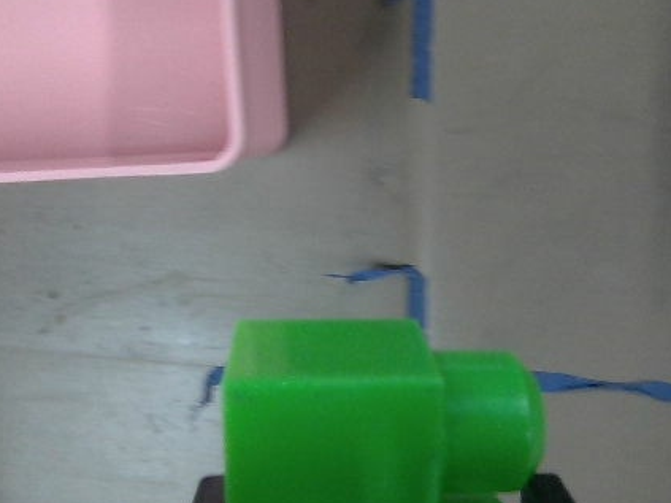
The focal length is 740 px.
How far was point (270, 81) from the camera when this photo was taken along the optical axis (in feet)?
1.09

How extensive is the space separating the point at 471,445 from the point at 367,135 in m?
0.24

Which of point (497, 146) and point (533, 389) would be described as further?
point (497, 146)

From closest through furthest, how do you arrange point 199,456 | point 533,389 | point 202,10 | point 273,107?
point 533,389, point 273,107, point 202,10, point 199,456

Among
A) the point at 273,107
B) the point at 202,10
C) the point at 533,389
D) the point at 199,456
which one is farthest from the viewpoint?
the point at 199,456

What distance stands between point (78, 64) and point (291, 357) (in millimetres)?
303

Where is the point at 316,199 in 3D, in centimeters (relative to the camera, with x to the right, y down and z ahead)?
(-1.0, -2.6, 37.2)

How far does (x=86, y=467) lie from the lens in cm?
41.5

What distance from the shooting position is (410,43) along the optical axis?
0.35 metres

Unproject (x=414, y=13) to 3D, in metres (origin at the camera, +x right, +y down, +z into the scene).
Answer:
(0.038, -0.114, 0.352)

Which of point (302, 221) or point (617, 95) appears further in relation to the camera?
point (302, 221)

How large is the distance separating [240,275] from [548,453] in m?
0.18

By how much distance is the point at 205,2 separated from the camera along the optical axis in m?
0.37

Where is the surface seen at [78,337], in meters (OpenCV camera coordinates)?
(-0.142, 0.047, 0.406)

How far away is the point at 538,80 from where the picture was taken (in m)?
0.34

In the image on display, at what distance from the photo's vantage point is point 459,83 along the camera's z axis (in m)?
0.35

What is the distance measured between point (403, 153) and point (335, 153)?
0.03 m

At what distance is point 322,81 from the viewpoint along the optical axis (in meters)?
0.36

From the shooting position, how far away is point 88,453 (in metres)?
0.41

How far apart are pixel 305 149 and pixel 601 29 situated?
0.15m

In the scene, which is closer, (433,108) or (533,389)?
(533,389)

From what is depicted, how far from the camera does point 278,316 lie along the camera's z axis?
38.3 cm

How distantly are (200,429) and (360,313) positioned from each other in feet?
0.36
